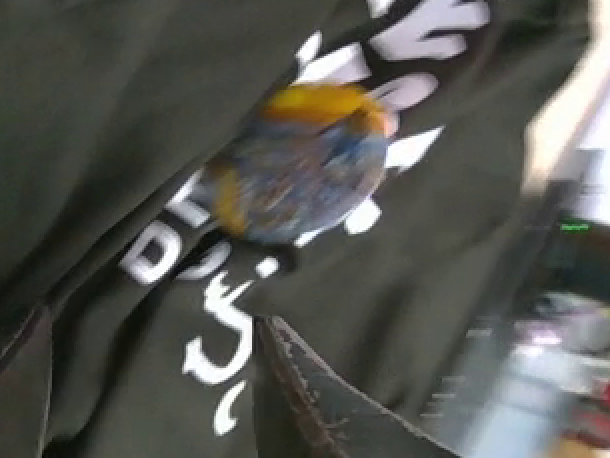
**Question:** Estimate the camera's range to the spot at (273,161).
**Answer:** 17.8 cm

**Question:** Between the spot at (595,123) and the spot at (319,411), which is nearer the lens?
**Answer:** The spot at (319,411)

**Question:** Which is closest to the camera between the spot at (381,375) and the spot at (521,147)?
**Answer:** The spot at (381,375)

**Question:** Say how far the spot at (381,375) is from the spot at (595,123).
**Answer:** 46.9 cm

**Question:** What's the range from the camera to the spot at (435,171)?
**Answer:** 32.6 cm

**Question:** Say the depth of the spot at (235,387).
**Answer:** 20.4 cm

